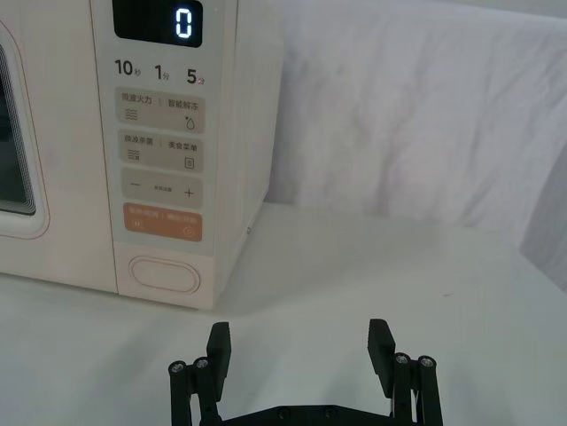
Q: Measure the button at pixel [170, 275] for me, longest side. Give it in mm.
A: 55 millimetres.
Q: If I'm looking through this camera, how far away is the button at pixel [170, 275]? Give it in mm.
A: 270 millimetres.
